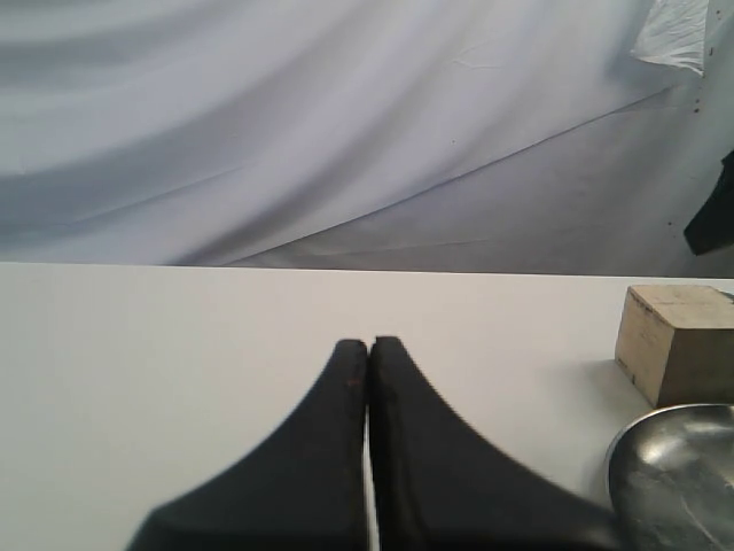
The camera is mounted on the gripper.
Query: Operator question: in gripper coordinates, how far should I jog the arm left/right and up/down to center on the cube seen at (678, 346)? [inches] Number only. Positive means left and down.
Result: -9.0, 5.6
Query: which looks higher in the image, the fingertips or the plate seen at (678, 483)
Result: the fingertips
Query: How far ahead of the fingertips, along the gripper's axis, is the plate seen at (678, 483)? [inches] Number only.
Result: 7.6
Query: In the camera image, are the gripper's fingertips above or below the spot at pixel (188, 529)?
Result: above
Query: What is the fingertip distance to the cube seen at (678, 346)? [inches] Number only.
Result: 15.0
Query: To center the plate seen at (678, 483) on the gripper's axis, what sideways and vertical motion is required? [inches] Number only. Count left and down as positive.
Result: -8.0, 7.9
